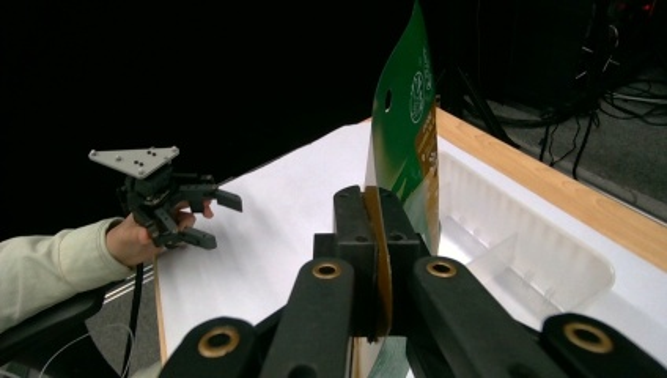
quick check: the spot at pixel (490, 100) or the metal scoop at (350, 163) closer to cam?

Can't see any metal scoop.

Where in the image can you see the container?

(543, 260)

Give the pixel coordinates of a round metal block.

Can't see any round metal block.

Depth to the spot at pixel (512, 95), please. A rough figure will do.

Around 175 centimetres.

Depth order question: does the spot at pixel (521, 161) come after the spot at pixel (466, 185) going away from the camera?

Yes.

